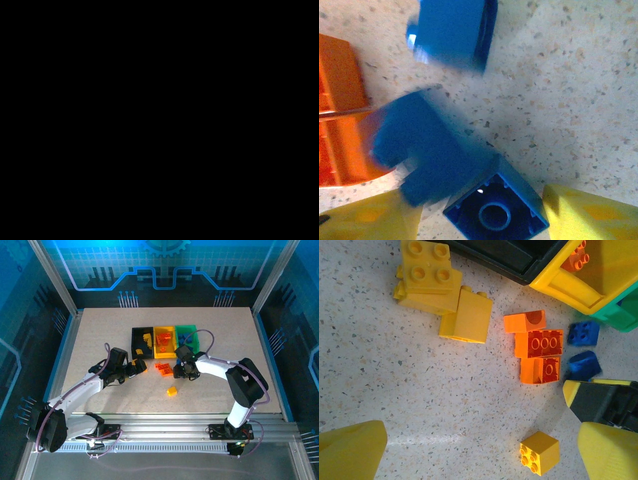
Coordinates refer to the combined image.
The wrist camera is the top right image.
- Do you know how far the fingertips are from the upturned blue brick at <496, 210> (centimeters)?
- 1.0cm in a straight line.
